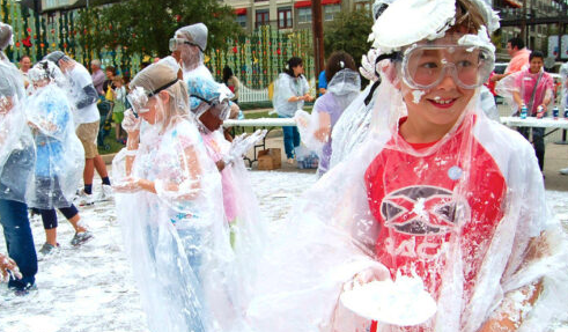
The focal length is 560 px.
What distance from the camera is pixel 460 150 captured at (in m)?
1.37

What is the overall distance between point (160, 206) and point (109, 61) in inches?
576

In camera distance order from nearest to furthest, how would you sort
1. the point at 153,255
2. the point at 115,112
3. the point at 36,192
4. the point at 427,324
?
the point at 427,324, the point at 153,255, the point at 36,192, the point at 115,112

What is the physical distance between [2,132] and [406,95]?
9.97 ft

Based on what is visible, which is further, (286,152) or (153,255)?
(286,152)

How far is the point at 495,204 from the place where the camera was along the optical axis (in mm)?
1335

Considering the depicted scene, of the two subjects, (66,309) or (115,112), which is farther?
(115,112)

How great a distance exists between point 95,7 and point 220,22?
4.33m

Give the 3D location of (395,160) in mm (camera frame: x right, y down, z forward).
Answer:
(283, -14, 1458)

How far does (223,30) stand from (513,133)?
1922 cm

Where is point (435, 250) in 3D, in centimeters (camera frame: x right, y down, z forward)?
(36, 20, 134)

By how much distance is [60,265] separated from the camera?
14.7 ft

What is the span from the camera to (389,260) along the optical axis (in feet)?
4.64

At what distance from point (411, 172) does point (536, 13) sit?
192 feet

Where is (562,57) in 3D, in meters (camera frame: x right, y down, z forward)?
(25.43, -9.92, 53.62)

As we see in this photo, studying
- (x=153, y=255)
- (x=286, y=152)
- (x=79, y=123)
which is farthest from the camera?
(x=286, y=152)

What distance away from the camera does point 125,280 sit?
162 inches

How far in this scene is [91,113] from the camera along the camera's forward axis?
6.57 meters

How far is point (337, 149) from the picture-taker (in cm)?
343

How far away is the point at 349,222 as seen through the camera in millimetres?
1465

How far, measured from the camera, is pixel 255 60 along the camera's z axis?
912 inches

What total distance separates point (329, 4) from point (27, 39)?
125ft
